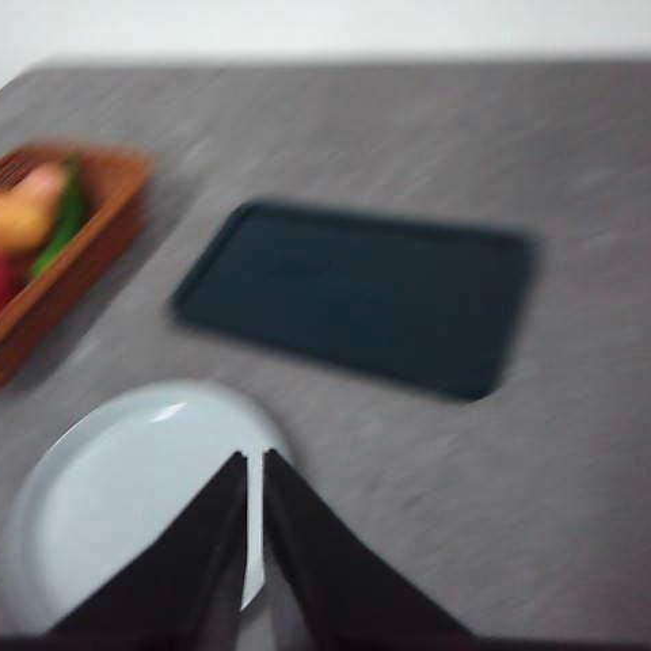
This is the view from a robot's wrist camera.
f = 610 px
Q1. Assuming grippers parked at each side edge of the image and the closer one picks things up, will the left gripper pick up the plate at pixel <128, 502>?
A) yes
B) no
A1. A

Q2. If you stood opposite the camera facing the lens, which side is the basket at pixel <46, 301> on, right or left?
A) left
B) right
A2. B

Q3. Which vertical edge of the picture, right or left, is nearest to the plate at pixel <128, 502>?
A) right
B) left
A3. B

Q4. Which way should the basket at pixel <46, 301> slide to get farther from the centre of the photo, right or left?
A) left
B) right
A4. A

